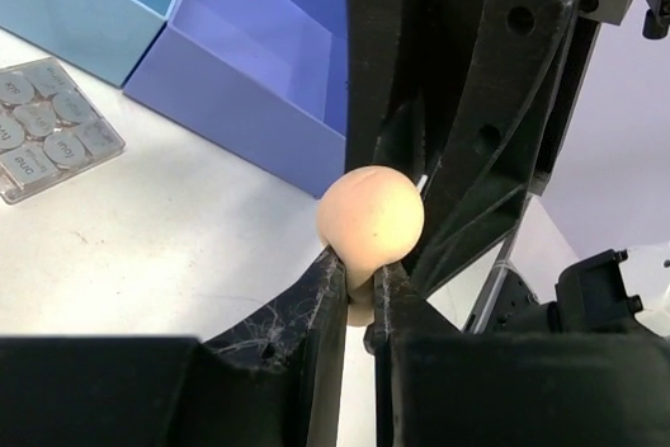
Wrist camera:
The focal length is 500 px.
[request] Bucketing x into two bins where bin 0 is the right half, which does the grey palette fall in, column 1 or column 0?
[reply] column 1
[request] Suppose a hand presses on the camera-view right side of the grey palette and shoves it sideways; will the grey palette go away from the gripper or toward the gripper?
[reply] away from the gripper
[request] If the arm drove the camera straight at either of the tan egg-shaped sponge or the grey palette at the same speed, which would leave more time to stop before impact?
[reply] the grey palette
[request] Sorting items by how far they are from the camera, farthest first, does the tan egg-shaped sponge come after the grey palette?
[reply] yes
